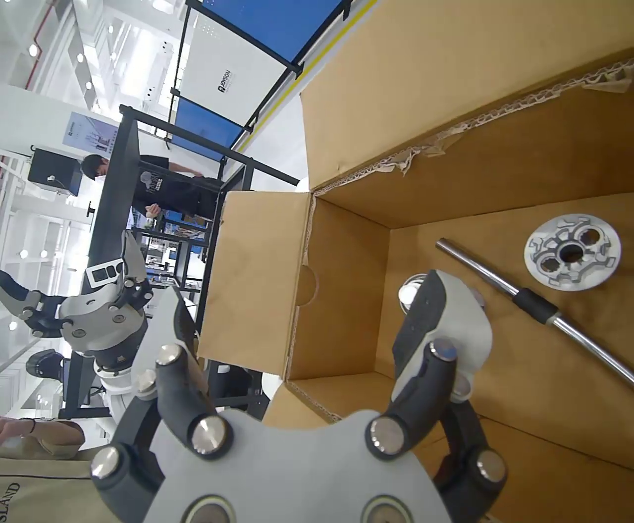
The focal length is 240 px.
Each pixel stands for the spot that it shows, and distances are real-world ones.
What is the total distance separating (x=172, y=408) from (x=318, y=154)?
0.271m

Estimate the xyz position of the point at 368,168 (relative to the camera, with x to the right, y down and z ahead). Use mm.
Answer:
(57, -92, 224)

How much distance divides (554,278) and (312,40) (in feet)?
8.788

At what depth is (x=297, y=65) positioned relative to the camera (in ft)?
7.299

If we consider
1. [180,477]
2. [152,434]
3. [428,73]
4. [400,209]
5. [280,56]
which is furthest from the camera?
[280,56]

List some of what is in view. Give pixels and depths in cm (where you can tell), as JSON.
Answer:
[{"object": "black sleeve", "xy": [535, 301], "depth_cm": 20.1}, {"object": "round metal disc", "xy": [572, 257]}]

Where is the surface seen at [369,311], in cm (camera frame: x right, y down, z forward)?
(8.6, 6.7, 33.9)

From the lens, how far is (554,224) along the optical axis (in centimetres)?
17.0

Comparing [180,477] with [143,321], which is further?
[143,321]

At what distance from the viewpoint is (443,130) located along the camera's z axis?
0.525 ft

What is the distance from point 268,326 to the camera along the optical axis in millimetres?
285

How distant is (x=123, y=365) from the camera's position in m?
0.257

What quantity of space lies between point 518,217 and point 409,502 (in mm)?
289

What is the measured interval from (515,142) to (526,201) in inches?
4.03

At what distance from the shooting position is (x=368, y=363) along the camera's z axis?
1.110ft

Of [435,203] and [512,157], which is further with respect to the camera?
[435,203]

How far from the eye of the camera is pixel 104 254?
2.003 feet

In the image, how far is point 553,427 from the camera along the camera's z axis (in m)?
0.186
